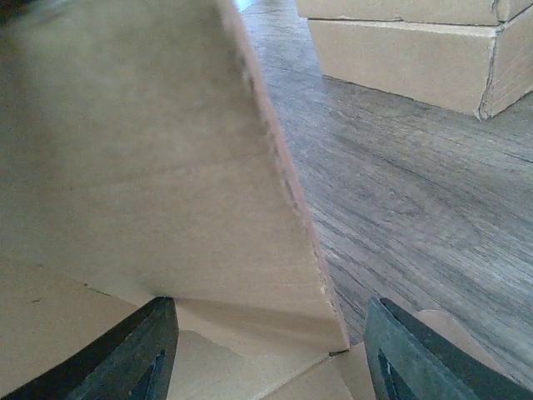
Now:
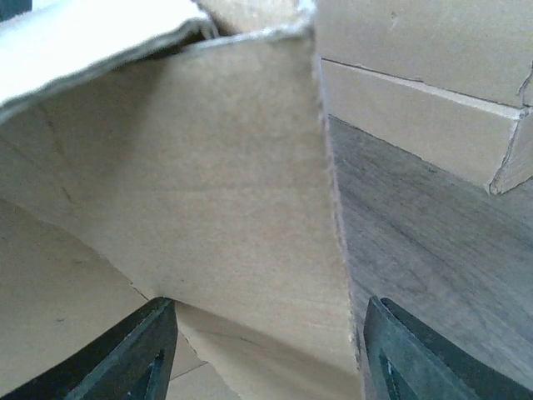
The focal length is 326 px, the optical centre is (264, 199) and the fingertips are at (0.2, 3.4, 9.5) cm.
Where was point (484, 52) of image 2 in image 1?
out of view
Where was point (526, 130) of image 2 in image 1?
[506, 47]
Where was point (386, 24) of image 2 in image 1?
out of view
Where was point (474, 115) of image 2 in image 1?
[454, 42]
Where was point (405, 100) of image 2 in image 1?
[389, 43]
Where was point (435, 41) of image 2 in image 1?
out of view
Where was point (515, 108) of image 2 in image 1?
[491, 27]
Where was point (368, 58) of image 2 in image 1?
[350, 8]
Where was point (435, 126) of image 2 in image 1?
[421, 62]
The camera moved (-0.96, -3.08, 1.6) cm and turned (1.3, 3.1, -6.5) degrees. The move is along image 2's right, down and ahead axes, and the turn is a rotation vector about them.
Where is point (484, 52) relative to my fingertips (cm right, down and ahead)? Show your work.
Match in image 1: out of view, so can't triangulate
Depth: about 18.4 cm
Right of the camera: about 12.6 cm
Down from the camera: about -8.4 cm
Offset = (right, down, depth) - fingertips = (12.6, -8.4, 18.4) - (0.2, 3.4, 9.5) = (12.4, -11.8, 8.9) cm
Would the fingertips close on that exact spot? no
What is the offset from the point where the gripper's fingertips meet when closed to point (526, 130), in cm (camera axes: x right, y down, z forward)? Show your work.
Match in image 1: (506, 47)
Lens distortion: small
With the camera's turn undone = (506, 47) rotated by (-1.3, -3.1, 6.5) degrees = (492, 87)
Parallax in y = 87 - 130 = -43 px
Pixels from centre = 87 - 199 = -112 px
Depth = (focal length * move down - pixels from centre * move ahead) / parallax = (326 * (-3.08) - (-112) * 1.6) / (-43) = (-1004.08 - (-179.2)) / (-43) = -824.88 / (-43) = 19.2 cm
Right of the camera: about 15.7 cm
Down from the camera: about -4.1 cm
Offset = (right, down, depth) - fingertips = (15.7, -4.1, 19.2) - (0.2, 3.4, 9.5) = (15.5, -7.5, 9.7) cm
Would the fingertips close on that exact spot? no
